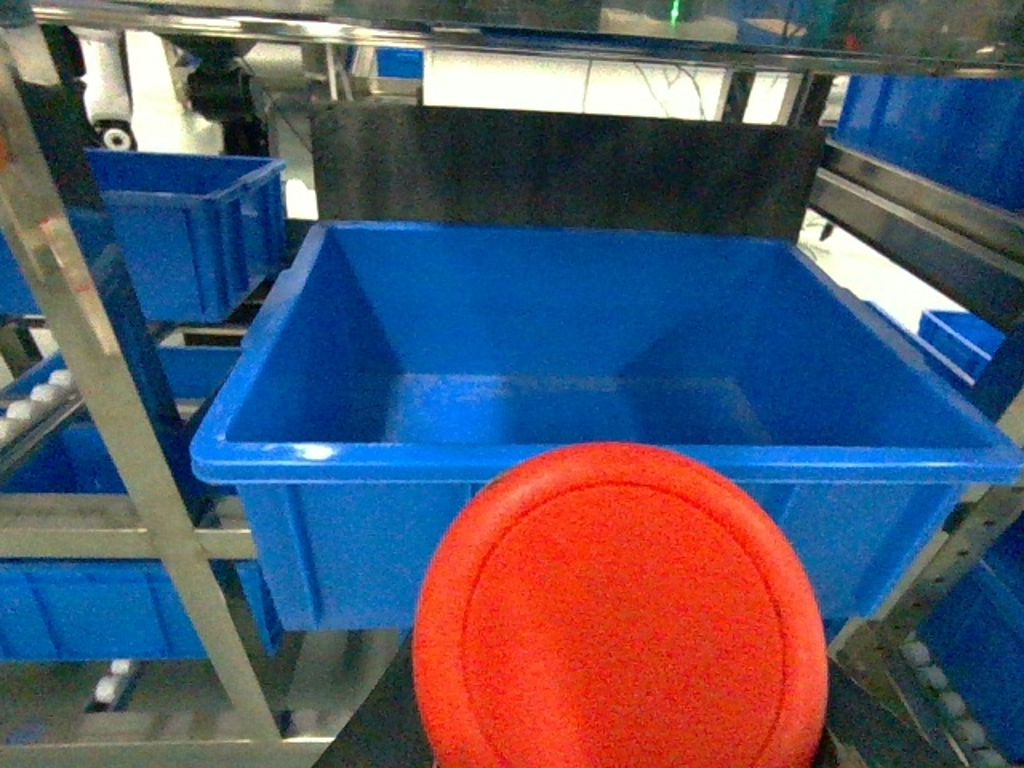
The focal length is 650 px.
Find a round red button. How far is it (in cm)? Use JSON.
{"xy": [623, 615], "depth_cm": 6.6}
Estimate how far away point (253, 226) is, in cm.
94.3
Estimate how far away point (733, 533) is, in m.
0.067
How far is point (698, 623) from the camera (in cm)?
6.6
